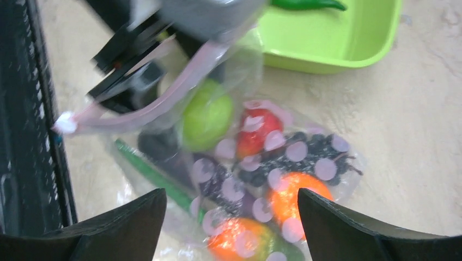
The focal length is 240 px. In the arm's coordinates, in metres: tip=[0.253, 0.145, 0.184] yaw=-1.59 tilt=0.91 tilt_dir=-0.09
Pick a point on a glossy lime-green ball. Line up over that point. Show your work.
Glossy lime-green ball: at (209, 111)
Going straight down, the gripper lands at: (222, 184)
Gap right in the image ≈ -0.015 m
Gap up in the image ≈ 0.070 m
Image right, in the arm's axes = (cos(yaw), sin(yaw)) = (cos(-1.59), sin(-1.59)) = (-0.019, -1.000)
Image up, in the arm's axes = (-sin(yaw), cos(yaw)) = (1.000, -0.019)
Move = gap right × image right + gap up × image up = -0.015 × (-0.019, -1.000) + 0.070 × (1.000, -0.019) = (0.070, 0.014) m
Target = tip + move = (0.253, 0.145) + (0.070, 0.014) = (0.323, 0.159) m
Distance to move = √(0.070² + 0.014²) = 0.071 m
Lined up to begin with (within 0.02 m)? 0.071 ≥ 0.02, so no
